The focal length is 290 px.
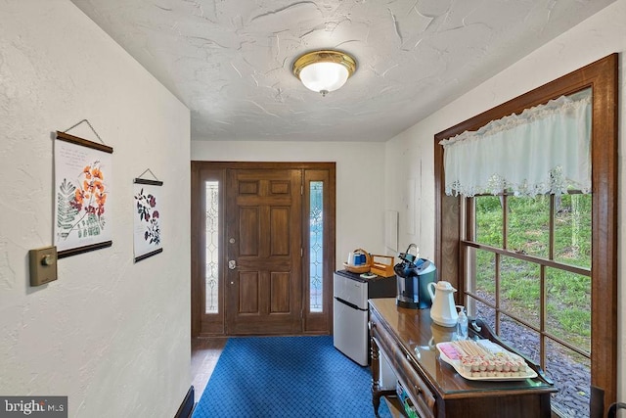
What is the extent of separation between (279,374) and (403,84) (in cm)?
256

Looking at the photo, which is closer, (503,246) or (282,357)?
(503,246)

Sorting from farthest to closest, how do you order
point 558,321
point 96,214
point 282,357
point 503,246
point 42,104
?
point 282,357 → point 503,246 → point 558,321 → point 96,214 → point 42,104

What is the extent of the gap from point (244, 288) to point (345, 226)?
1.41 metres

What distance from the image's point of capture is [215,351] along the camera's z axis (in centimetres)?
305

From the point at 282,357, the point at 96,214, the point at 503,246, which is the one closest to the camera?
the point at 96,214

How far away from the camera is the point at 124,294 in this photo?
4.53 ft

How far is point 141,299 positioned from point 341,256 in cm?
232

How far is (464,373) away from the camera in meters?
1.17

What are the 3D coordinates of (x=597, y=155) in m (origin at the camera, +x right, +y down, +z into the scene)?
(1.07, -0.20, 1.09)

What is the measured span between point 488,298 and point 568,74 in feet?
4.48

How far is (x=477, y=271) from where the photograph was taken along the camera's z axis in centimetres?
206

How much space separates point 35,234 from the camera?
0.91 metres

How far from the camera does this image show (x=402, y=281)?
1.98 m

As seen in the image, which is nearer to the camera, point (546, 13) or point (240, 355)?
point (546, 13)

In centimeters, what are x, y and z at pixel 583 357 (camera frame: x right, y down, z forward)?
(120, 66, 129)

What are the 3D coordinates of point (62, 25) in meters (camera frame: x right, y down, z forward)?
(-0.86, -0.63, 1.00)

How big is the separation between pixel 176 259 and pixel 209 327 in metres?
1.74

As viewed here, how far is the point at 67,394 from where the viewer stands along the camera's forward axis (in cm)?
103

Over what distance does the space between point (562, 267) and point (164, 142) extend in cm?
228

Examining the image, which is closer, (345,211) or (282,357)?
(282,357)

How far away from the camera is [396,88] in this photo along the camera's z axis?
1.81 metres

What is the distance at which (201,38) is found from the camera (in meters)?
1.24
